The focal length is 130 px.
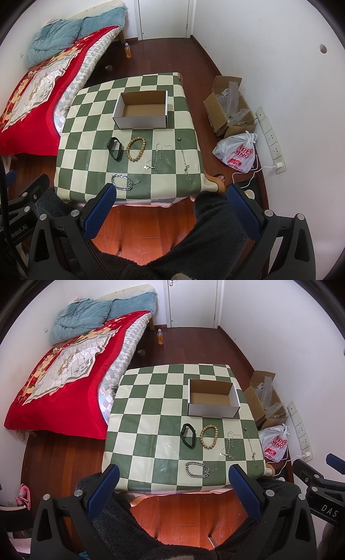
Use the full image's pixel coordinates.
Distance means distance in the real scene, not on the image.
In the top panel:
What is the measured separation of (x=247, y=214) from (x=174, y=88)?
1.886ft

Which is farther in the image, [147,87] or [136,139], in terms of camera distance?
[147,87]

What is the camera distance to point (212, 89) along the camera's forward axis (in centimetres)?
90.4

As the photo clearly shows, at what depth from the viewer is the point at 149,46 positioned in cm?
162.3

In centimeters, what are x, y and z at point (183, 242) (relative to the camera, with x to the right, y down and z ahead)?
(3.4, 26.3, 29.3)

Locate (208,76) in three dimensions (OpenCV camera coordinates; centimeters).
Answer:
(41.1, -77.5, 128.8)

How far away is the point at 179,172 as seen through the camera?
1.312 ft

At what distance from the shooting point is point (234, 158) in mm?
749

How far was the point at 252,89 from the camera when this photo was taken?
0.766 meters

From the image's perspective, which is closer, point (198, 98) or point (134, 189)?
point (134, 189)

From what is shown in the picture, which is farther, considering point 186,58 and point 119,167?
point 186,58

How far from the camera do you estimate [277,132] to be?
596mm

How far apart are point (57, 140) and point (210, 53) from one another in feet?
5.833

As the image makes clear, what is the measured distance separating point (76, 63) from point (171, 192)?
3.488 feet

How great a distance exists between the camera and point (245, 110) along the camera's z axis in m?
0.780

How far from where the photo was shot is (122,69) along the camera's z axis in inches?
51.97

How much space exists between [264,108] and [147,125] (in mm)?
740

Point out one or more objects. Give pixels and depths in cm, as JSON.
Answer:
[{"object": "printed plastic bag", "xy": [239, 153], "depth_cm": 71.0}]
